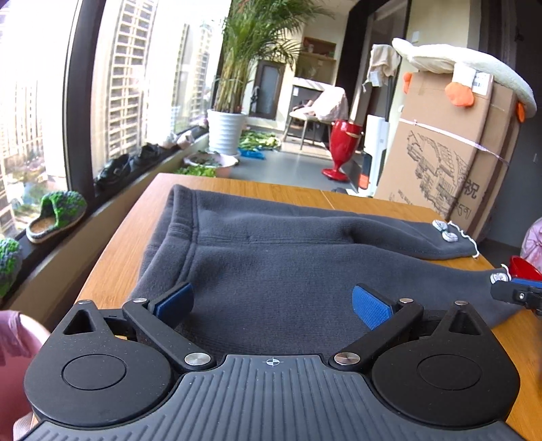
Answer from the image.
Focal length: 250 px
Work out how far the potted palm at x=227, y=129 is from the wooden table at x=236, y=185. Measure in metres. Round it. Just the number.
1.59
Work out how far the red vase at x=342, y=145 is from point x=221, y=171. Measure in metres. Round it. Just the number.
1.05
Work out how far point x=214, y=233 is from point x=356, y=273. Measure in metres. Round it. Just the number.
0.13
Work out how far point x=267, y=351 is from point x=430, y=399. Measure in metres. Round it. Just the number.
0.11
